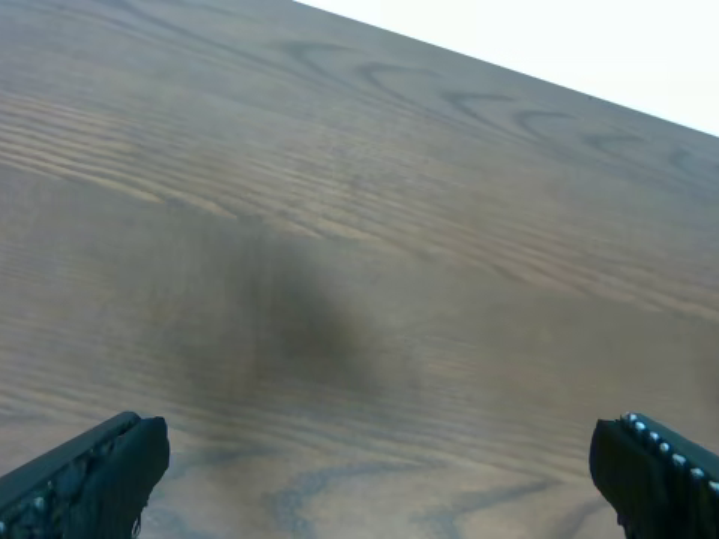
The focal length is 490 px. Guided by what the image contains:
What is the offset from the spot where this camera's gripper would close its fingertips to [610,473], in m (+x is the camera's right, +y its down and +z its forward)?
(0.048, 0.009, 0.003)

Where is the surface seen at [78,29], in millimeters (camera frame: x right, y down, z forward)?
(-276, -237, 489)

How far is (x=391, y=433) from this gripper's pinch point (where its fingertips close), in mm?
277

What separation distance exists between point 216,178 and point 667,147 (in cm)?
60.6

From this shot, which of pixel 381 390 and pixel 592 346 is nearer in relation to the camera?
pixel 381 390

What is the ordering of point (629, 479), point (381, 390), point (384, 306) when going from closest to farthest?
point (629, 479) → point (381, 390) → point (384, 306)

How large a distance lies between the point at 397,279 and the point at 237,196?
158 millimetres

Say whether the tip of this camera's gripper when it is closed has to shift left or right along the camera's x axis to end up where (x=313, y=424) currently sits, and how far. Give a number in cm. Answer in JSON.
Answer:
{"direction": "left", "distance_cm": 3.6}

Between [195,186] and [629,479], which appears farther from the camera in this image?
[195,186]

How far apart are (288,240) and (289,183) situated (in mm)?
63

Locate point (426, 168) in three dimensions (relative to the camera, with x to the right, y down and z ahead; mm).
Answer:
(70, -106, 509)

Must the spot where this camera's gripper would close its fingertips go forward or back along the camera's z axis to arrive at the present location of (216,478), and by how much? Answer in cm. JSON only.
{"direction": "forward", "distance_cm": 22.0}

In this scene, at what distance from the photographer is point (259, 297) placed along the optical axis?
388mm

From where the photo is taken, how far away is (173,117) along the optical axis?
460 mm

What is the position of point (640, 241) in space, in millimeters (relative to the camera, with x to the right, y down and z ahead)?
(321, -32, 539)

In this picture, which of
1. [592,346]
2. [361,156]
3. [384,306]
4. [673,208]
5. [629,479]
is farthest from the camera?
[673,208]

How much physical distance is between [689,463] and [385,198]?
1.359 ft

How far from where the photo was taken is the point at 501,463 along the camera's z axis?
36.5cm

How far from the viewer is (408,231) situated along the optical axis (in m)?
0.460

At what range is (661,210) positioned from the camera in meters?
0.578

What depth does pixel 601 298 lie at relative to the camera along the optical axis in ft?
1.569

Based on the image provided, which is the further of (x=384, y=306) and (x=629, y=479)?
(x=384, y=306)

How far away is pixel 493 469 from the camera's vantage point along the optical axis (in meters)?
0.361

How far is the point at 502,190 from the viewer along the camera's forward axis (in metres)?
0.522

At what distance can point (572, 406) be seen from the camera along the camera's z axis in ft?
1.333

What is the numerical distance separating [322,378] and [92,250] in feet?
0.650

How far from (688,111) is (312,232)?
1.988 feet
